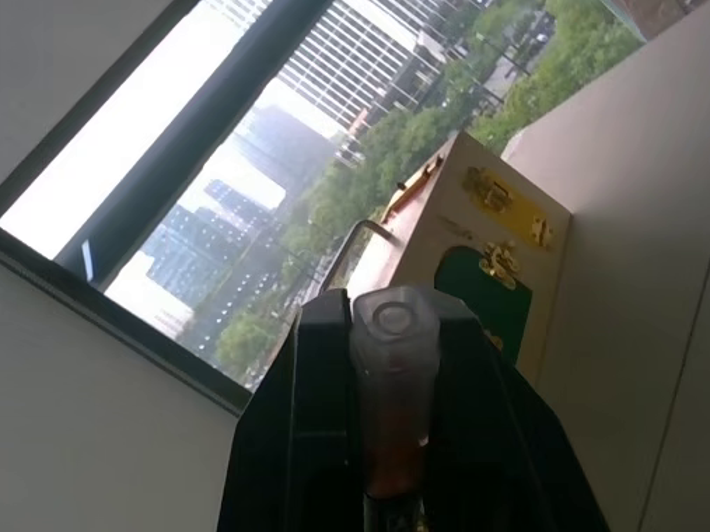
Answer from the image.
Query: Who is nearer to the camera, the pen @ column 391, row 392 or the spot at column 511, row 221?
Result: pen @ column 391, row 392
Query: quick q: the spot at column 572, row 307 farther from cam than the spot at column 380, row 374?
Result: Yes.
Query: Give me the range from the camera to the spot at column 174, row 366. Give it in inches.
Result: 28.5
